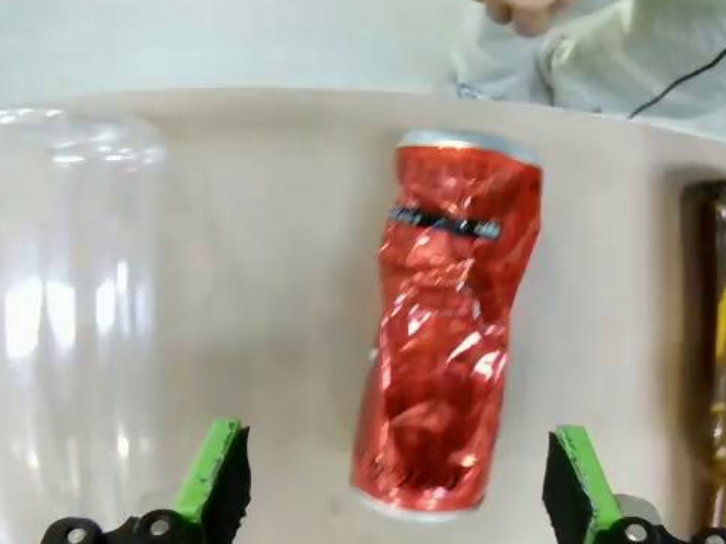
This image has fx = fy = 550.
**Question:** how far away is the spot at pixel (573,517) from the camera in this shot
**Answer:** 11.1 centimeters.

**Question:** What's the depth of the spot at pixel (210,284) in this frame?
**Answer:** Roughly 21.3 centimeters.

**Question:** Depth estimate for the spot at pixel (616,395), please.
**Answer:** The depth is 21.6 centimeters.

**Question:** What's the distance to the spot at pixel (625,139) from the camera position?
**Answer:** About 20.9 centimeters from the camera.

**Question:** The spot at pixel (206,272): less than 9.9 centimeters from camera?
**Answer:** Nope.

